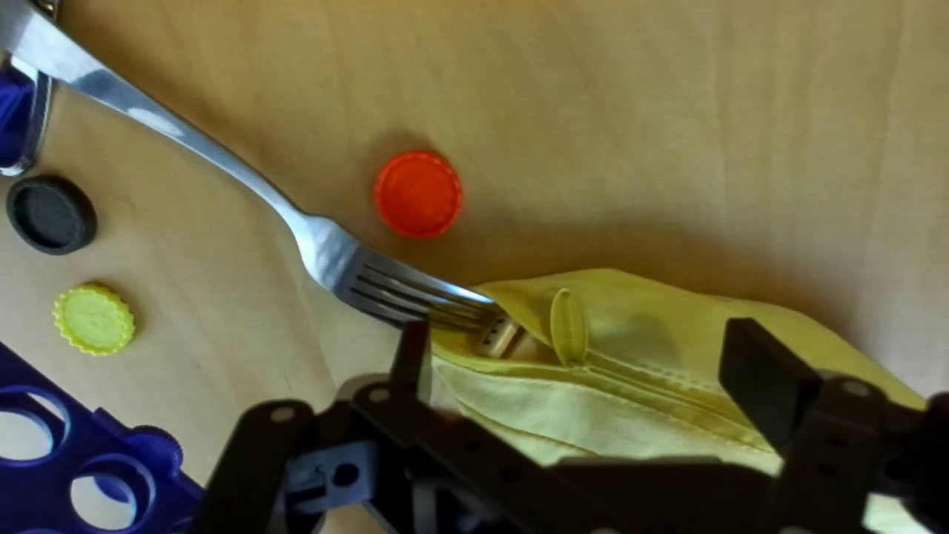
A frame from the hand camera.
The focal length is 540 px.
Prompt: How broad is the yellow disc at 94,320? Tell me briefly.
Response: About 32mm.

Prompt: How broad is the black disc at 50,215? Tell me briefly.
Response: About 33mm.

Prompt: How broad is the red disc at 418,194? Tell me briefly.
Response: About 33mm.

